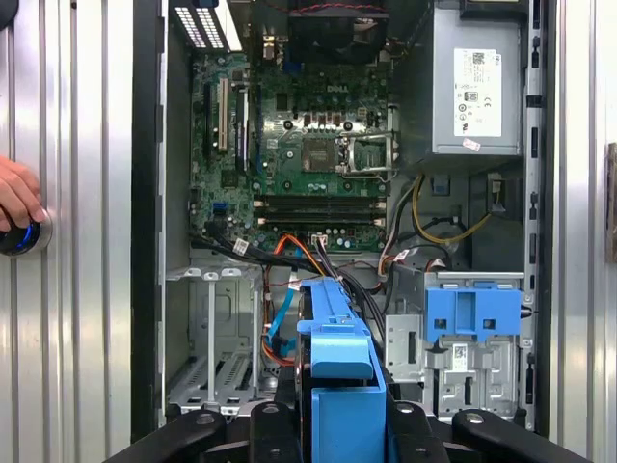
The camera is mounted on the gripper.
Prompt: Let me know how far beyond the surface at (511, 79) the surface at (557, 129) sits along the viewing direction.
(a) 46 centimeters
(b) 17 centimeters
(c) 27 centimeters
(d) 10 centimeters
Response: (b)

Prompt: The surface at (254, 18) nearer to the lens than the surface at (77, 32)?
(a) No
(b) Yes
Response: (b)

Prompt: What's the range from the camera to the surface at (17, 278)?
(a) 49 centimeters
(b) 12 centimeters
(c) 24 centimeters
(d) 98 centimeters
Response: (a)

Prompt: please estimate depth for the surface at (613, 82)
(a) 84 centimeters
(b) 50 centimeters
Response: (b)

